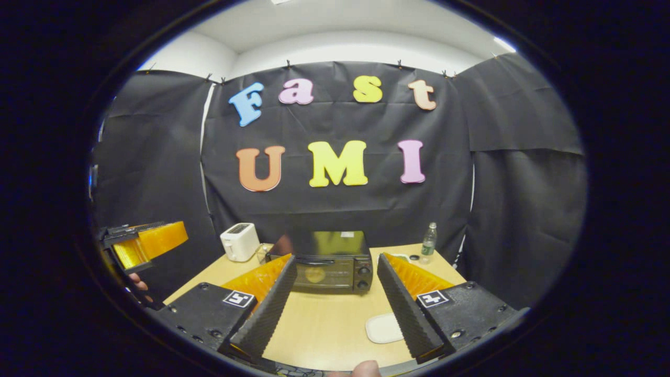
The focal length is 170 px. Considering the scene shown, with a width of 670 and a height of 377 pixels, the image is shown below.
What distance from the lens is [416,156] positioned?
0.960 m

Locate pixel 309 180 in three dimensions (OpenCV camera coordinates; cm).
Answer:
(-16.5, -8.3, 101.1)

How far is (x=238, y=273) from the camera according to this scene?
22.70 inches

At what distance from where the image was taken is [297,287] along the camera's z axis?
53.0 centimetres

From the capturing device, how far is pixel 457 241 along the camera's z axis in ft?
3.092

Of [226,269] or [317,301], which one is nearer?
[317,301]

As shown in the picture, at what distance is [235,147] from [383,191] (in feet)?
3.183

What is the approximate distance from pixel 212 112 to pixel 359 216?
1.227 m

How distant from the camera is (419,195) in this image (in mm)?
971

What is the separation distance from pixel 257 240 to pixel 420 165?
1.104m

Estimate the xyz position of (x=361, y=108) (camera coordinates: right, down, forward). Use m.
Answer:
(0.167, -0.617, 0.946)

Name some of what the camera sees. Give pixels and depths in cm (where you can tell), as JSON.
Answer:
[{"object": "plastic bottle", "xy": [428, 242], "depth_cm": 61.6}, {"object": "light wood-grain table", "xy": [324, 324]}, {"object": "black electric oven", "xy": [330, 262], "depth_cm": 46.2}, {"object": "flat white plate", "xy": [383, 328]}, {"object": "white toaster", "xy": [239, 241], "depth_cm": 65.2}]

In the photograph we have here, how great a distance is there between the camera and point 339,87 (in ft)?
3.000

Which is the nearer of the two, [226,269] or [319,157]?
[226,269]

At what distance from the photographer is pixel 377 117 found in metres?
0.956

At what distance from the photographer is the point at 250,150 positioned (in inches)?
35.33

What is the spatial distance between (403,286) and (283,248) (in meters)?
0.510
